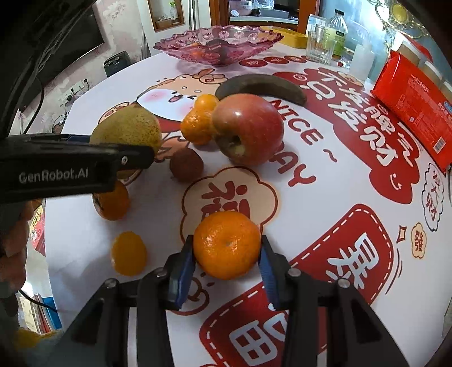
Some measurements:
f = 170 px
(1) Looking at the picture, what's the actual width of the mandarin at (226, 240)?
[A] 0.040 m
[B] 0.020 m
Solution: A
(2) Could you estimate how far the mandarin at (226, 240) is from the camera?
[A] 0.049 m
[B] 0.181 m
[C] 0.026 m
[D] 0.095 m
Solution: D
